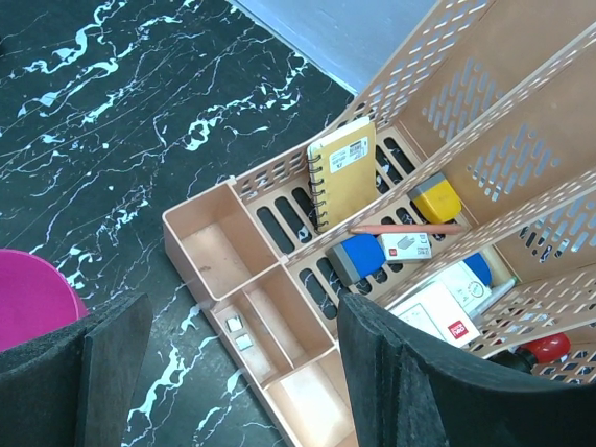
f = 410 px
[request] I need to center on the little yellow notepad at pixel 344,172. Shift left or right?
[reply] That's right.
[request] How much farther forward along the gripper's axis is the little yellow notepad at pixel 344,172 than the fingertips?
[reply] Approx. 23.6 centimeters.
